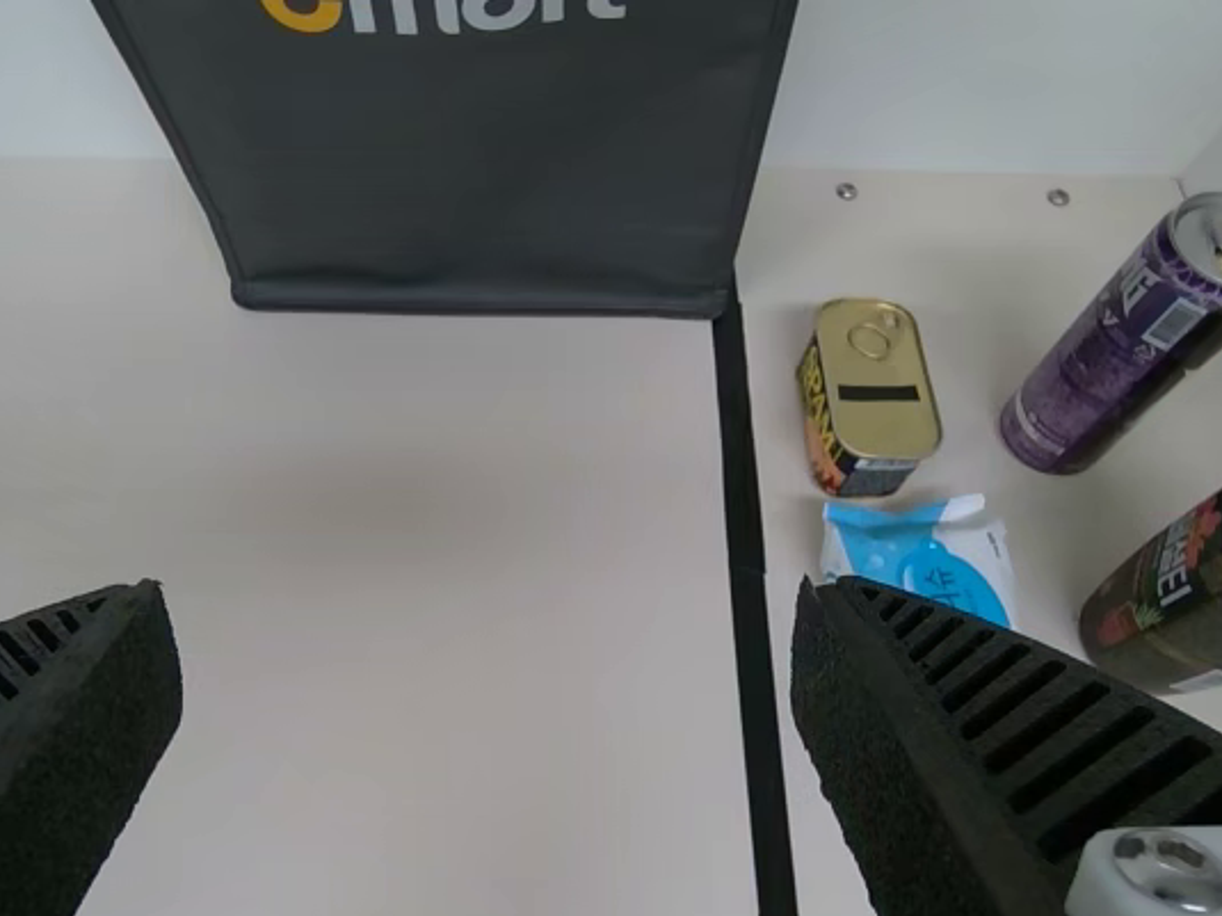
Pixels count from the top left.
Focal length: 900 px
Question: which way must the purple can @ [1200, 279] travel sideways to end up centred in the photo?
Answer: left

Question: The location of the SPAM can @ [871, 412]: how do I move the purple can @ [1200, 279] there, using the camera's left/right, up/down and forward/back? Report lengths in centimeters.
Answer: left 11 cm / down 4 cm / forward 9 cm

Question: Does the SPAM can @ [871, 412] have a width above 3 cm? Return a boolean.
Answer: true

